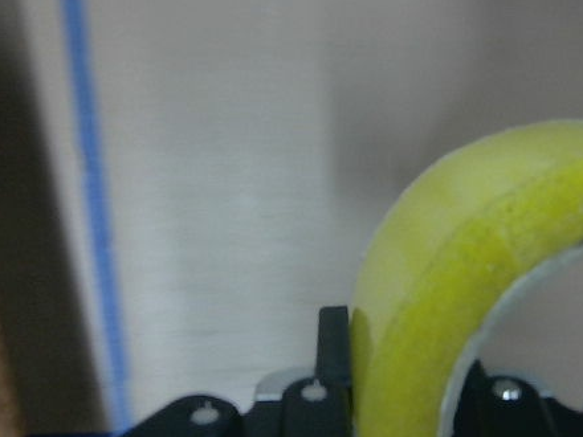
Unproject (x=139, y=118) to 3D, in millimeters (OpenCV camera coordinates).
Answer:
(-64, -43, 270)

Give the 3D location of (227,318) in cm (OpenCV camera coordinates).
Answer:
(-2.8, 4.4, 28.2)

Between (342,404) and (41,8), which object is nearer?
(342,404)

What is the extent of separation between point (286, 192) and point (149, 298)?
0.079 meters

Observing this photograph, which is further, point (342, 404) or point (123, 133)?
point (123, 133)

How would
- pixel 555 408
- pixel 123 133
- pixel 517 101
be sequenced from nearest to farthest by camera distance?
pixel 555 408 → pixel 517 101 → pixel 123 133

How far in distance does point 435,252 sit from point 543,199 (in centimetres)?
2.0

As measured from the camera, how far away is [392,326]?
0.105 metres

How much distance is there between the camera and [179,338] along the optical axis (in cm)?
28.6

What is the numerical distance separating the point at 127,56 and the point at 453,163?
178 millimetres

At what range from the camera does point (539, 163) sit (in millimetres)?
100

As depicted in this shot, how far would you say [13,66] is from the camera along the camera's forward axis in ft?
0.891

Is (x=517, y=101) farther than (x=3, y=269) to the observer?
No

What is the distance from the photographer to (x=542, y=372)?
0.882ft

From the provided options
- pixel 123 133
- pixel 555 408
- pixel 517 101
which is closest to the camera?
pixel 555 408

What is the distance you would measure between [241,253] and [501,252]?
7.31 inches

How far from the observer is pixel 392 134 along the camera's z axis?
10.16 inches

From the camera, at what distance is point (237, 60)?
0.261 m

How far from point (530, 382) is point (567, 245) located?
1.22 inches

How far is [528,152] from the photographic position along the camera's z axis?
0.111 m

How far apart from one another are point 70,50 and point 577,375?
260 mm

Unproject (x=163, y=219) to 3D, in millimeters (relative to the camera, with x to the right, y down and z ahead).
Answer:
(-55, 0, 277)

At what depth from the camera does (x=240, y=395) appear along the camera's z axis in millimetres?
287
